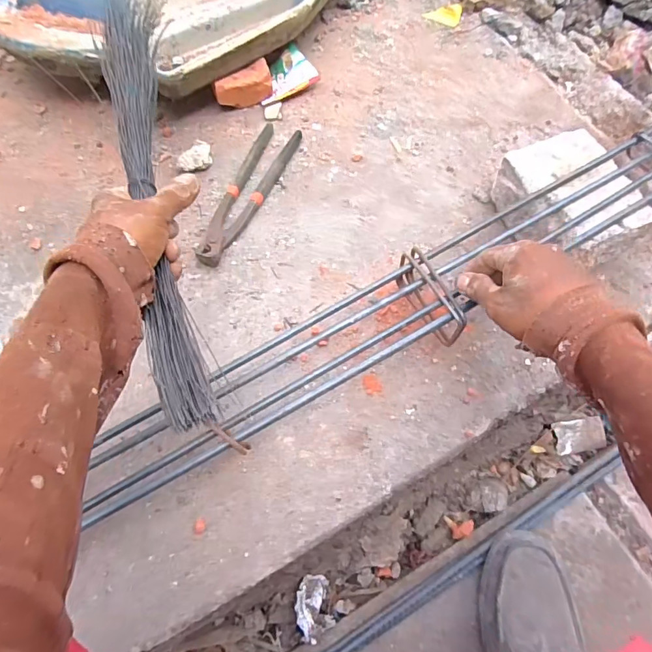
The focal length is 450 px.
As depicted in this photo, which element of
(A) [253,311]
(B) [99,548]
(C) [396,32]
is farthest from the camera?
(C) [396,32]

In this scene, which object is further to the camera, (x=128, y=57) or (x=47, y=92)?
(x=47, y=92)

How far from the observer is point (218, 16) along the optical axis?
1.920 feet

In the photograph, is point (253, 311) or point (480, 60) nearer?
point (253, 311)

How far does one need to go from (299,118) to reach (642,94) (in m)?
0.510

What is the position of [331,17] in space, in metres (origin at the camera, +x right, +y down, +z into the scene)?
(0.009, -0.484, 0.703)

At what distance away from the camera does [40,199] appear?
1.868 ft

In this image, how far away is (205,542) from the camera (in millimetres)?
411

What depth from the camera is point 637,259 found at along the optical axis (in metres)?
0.523

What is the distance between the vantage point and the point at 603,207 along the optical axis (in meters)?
0.460

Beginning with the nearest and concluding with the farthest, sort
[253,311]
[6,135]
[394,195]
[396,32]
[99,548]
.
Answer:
1. [99,548]
2. [253,311]
3. [394,195]
4. [6,135]
5. [396,32]

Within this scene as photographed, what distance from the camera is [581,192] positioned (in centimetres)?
46.7

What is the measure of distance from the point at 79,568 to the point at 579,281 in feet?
1.597

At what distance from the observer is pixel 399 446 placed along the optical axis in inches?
17.31

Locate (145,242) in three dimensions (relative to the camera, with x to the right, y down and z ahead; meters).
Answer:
(-0.119, -0.055, 0.296)

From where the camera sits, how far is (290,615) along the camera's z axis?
551mm

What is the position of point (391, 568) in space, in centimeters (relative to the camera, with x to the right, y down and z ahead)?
(8.4, 31.3, 57.6)

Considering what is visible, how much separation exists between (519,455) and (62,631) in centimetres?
56.0

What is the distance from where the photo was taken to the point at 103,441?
14.85 inches

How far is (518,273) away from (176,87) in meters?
0.476

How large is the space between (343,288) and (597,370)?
0.907ft

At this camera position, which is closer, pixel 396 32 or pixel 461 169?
pixel 461 169

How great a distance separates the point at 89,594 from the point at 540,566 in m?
0.452
